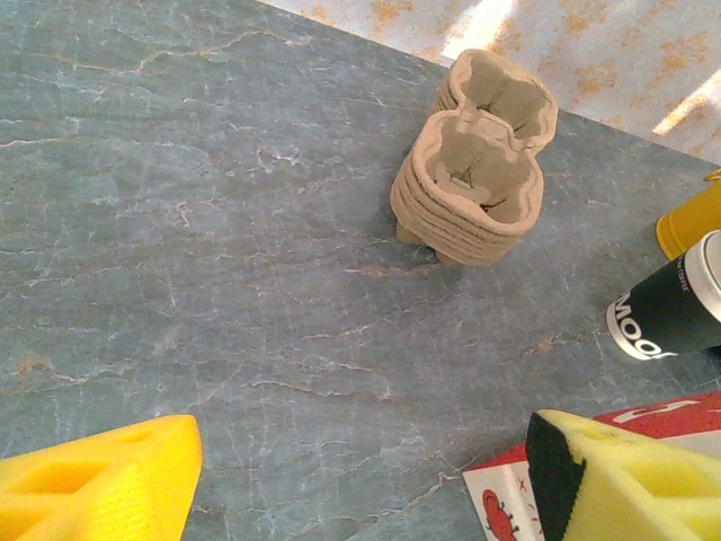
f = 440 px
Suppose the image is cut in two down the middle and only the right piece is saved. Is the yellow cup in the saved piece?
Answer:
yes
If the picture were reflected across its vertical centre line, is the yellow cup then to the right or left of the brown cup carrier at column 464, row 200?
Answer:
left
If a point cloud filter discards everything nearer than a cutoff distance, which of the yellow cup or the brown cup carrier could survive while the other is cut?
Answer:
the yellow cup
